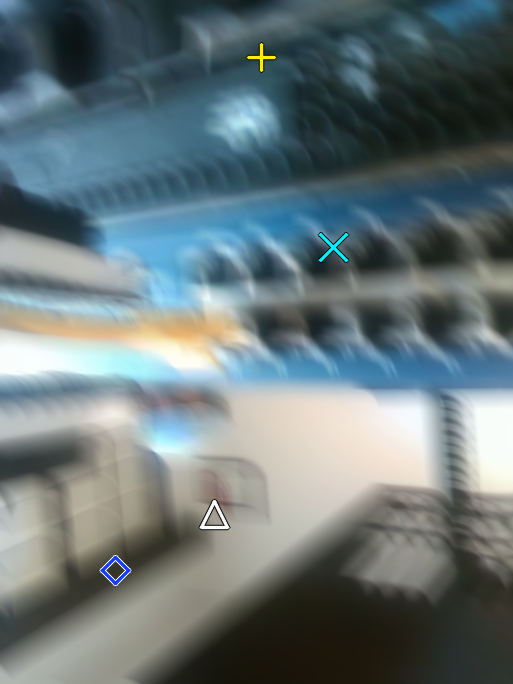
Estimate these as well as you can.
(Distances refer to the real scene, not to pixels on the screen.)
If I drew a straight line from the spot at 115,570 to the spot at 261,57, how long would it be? 4.24 m
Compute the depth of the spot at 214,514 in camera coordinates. 4.36 m
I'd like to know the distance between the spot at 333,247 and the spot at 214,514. 4.37 m
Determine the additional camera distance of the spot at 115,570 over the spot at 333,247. 3.89 m
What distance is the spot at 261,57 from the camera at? 0.14 m
